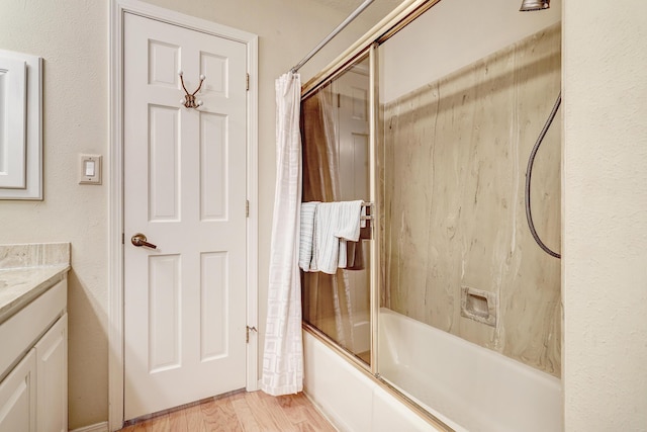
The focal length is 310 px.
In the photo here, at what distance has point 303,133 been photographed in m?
1.89

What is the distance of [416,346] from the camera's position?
1.78 meters

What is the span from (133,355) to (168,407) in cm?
35

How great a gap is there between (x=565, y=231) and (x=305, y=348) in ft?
4.99

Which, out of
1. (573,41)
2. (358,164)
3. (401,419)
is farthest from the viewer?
(358,164)

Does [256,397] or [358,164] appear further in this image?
[256,397]

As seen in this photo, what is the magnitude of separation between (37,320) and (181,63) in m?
1.34

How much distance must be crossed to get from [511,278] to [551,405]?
510mm

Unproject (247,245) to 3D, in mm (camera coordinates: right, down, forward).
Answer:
(-455, 175, 1853)

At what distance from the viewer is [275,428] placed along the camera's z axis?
155cm

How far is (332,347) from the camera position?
5.34 ft

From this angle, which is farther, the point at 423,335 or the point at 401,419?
the point at 423,335

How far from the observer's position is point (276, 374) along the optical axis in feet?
5.56

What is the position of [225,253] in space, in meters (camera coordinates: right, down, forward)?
(-0.57, 0.22, 1.80)

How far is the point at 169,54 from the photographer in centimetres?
164

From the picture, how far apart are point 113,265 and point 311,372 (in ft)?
3.88

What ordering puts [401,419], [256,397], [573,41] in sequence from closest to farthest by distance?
[573,41], [401,419], [256,397]

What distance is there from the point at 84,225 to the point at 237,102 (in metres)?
1.00

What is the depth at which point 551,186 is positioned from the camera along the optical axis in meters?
1.31

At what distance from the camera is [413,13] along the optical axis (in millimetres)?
1114

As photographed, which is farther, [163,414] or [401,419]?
[163,414]

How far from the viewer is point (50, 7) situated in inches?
55.2

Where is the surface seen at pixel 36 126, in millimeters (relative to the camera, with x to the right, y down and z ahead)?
(-1263, -392, 1370)
